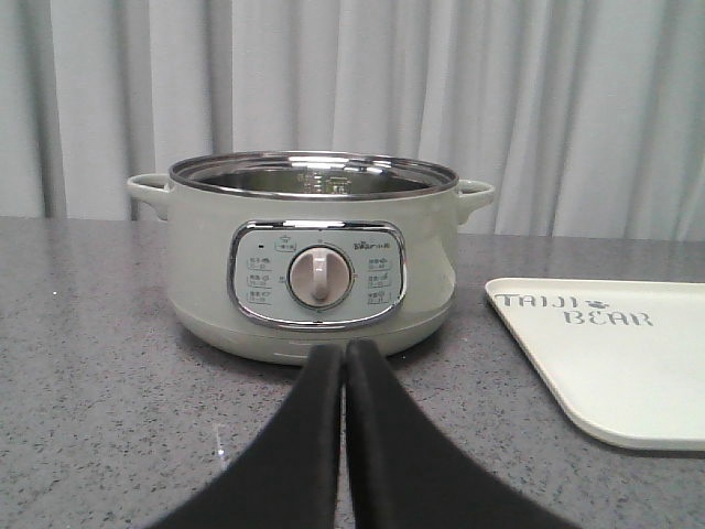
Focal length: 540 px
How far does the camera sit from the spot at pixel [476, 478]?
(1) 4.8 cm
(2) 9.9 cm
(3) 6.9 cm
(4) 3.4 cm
3
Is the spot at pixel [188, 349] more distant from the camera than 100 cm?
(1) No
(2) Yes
1
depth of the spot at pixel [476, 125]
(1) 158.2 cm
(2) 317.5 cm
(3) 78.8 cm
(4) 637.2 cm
3
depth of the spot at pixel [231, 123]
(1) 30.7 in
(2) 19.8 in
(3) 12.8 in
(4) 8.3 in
1
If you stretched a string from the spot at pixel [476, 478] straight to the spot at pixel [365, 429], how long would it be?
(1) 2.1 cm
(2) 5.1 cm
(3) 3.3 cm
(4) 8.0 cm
1
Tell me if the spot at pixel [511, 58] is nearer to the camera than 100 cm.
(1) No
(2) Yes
2
